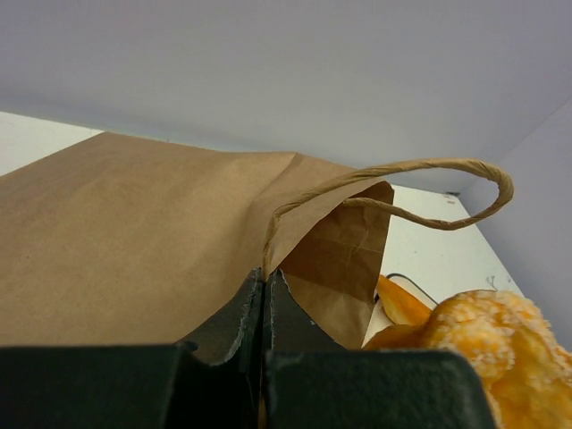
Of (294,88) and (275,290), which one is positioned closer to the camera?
(275,290)

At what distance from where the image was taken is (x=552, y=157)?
78.8cm

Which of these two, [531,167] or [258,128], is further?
[531,167]

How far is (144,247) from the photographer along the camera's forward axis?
1.043 feet

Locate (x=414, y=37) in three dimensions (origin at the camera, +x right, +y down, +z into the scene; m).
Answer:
(0.197, -0.289, 0.554)

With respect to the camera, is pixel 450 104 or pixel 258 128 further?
pixel 450 104

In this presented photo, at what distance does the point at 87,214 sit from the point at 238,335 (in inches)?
12.12

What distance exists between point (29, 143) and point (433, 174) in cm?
81.3

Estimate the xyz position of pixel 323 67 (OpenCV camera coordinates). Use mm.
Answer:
(51, -241, 558)

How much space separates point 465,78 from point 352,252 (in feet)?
1.778

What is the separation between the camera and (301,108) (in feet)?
2.006

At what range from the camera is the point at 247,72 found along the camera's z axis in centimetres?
53.3

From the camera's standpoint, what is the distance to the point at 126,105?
52.3 cm

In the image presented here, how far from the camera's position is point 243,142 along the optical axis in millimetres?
640

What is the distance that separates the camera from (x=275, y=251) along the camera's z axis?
160 millimetres

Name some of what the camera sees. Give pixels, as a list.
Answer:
- twisted-paper handle (420, 164)

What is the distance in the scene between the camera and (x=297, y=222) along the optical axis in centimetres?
18.2

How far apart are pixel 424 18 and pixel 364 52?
4.02 inches
